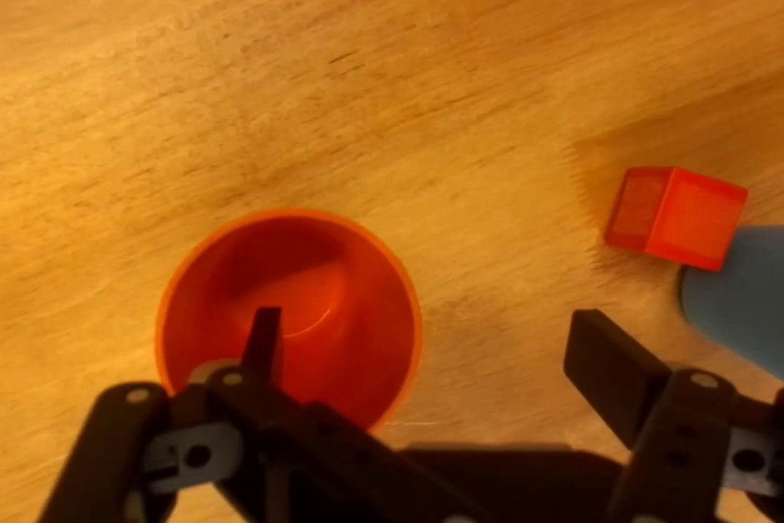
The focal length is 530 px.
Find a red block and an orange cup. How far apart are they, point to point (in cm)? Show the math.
Red block: pixel (684, 219), depth ≈ 22.2 cm
Orange cup: pixel (357, 341), depth ≈ 21.1 cm
Offset in the image plane ≈ 14.6 cm
Depth offset = 22.2 − 21.1 = 1.1 cm
Distance = √(offset in the image plane² + depth offset²) = √(14.6² + 1.1²) = 14.6 cm
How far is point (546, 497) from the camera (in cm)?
8.4
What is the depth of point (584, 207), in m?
0.247
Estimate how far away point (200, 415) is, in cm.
11.2
